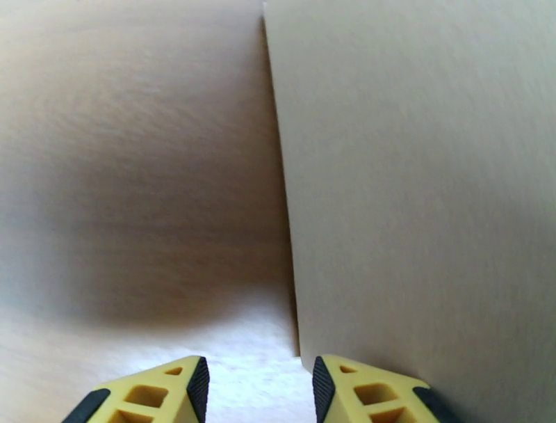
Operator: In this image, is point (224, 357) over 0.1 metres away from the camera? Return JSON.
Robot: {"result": true}
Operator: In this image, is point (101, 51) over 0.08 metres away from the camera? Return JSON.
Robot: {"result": true}
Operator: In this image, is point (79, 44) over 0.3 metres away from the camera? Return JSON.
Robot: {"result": false}
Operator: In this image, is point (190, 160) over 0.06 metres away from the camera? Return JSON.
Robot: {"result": true}
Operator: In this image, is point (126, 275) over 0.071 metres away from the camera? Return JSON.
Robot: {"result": true}
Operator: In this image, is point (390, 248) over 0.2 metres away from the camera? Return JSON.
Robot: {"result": false}
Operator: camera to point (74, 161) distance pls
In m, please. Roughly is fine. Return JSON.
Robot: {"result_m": 0.13}
